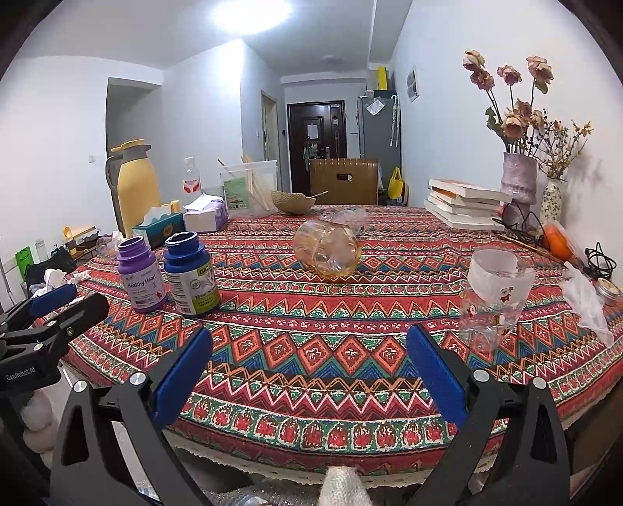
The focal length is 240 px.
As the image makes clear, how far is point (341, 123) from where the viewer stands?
4.294m

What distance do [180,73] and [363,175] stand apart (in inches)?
123.25

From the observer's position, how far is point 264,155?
3490 millimetres

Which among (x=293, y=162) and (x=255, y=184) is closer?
(x=255, y=184)

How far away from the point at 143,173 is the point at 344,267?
621 millimetres

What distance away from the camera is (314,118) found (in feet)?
14.215

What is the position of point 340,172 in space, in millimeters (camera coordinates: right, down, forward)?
(175, -483, 1292)

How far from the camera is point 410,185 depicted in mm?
2466

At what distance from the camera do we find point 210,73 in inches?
87.77

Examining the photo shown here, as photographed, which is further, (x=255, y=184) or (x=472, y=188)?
(x=255, y=184)

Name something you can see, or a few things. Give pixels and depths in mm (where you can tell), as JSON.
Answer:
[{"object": "white band", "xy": [495, 295]}, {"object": "patterned tablecloth", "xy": [311, 343], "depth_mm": 231}, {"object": "amber glass cup", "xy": [327, 249]}]

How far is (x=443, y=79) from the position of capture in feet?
3.672

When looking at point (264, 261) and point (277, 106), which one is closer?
point (264, 261)

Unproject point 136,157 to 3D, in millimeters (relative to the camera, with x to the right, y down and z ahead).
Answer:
(-508, -293, 520)

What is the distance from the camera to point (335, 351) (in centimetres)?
21.9

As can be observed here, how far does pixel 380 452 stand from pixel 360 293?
0.213m

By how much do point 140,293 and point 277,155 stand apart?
4.287 metres

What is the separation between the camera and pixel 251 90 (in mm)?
2692
